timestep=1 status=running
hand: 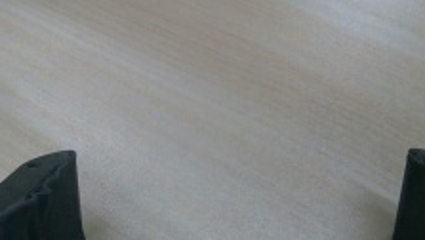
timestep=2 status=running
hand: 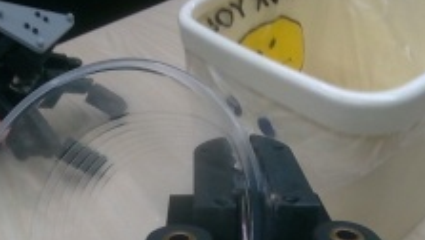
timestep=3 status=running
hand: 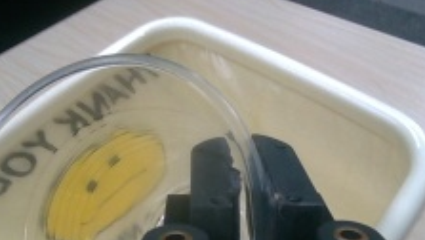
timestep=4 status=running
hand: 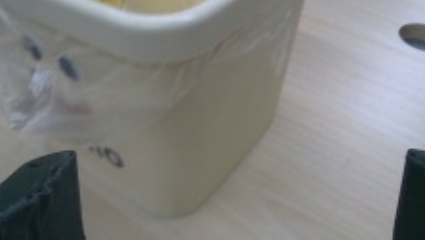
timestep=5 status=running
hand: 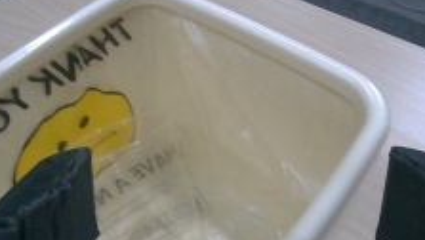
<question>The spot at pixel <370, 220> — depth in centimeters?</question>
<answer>Maybe 29.5 cm.</answer>
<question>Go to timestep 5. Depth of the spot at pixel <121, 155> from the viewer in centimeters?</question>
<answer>The camera is 27.9 cm from the spot at pixel <121, 155>.</answer>
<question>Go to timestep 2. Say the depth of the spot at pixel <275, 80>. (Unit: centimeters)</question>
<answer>Its depth is about 19.8 cm.</answer>
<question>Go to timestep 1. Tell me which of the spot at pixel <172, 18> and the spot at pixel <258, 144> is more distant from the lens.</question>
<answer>The spot at pixel <172, 18>, by depth.</answer>
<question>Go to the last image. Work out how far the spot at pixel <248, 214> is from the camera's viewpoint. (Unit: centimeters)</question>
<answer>Roughly 29.2 cm from the viewpoint.</answer>
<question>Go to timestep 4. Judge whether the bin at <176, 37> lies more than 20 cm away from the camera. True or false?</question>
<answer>false</answer>
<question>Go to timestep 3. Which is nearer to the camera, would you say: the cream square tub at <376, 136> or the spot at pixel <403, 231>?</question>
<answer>That would be the spot at pixel <403, 231>.</answer>
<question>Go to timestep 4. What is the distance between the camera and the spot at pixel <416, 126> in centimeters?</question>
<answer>I'd say 32.8 cm.</answer>
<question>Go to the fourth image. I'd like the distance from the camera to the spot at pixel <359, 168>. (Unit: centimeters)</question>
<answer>29.5 cm, roughly.</answer>
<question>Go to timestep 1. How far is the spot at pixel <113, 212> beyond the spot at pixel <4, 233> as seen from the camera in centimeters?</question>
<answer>Depth difference is 4.4 cm.</answer>
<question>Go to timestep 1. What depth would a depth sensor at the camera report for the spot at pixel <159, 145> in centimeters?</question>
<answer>Roughly 11.6 cm from the viewpoint.</answer>
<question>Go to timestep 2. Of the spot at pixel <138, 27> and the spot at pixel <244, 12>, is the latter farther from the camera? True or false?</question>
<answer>false</answer>
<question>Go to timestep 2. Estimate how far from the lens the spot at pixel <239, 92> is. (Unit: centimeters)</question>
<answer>About 23.2 cm.</answer>
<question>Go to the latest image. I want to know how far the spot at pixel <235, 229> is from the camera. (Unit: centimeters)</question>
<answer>About 28.8 cm.</answer>
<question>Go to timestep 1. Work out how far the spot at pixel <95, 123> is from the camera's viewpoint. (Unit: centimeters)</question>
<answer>Roughly 11.9 cm from the viewpoint.</answer>
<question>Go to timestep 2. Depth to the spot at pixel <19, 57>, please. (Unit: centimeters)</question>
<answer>Maybe 33.1 cm.</answer>
